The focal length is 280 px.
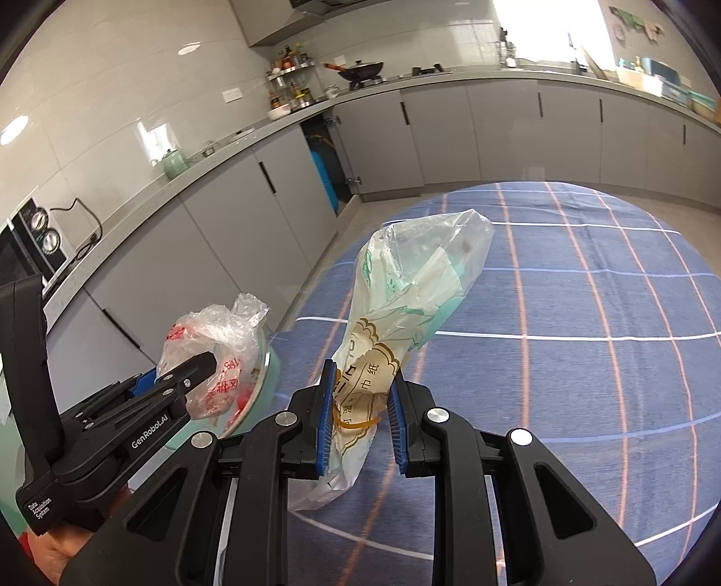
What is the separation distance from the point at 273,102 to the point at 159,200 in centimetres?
159.4

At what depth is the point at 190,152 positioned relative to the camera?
1.184 metres

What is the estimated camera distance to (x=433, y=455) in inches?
2.53

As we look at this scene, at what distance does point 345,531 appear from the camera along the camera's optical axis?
134 millimetres

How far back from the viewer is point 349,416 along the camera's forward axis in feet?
0.350

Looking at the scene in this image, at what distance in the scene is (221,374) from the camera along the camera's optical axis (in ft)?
0.592

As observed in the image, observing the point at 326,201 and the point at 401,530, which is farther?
the point at 326,201

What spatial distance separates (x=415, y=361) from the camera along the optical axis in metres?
0.230

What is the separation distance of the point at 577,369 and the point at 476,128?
63.00 inches

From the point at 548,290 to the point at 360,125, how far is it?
1.641 meters

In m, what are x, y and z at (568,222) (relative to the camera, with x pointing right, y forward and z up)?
(0.287, 0.287, 0.100)

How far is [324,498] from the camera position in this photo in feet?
0.344

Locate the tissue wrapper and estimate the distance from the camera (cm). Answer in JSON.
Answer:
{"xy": [406, 316], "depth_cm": 10.7}

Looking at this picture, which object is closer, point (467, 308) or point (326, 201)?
point (467, 308)

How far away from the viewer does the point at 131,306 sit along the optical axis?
555 mm

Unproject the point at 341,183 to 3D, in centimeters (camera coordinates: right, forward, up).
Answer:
(-9.9, 183.9, 78.9)

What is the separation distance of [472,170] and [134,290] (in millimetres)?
1772

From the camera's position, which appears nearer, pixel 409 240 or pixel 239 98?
pixel 409 240
